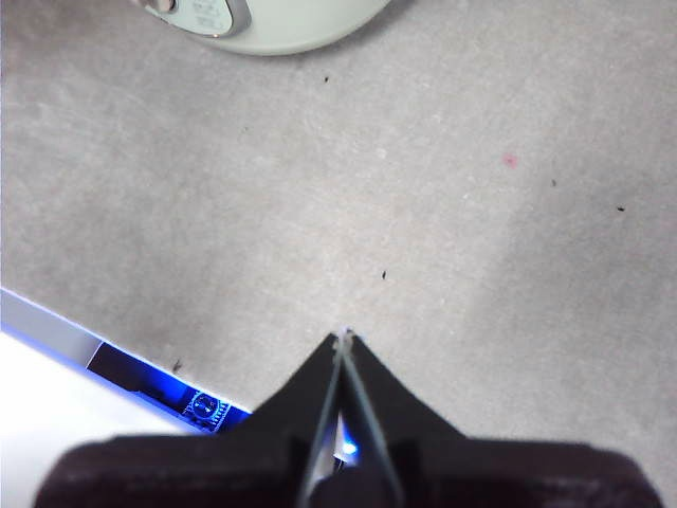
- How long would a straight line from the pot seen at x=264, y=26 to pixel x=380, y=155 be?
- 12.3 centimetres.
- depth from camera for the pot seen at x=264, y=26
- 33.1 centimetres.
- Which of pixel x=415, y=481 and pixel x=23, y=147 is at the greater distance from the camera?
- Pixel x=23, y=147.
